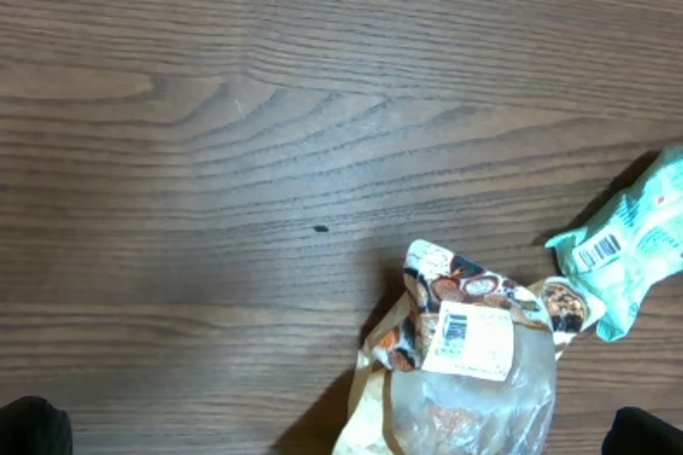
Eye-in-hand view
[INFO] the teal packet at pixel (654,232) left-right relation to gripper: Right
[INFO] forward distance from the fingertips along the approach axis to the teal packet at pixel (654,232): 0.234 m
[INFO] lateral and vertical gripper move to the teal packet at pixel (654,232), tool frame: Right by 0.195 m, down by 0.076 m
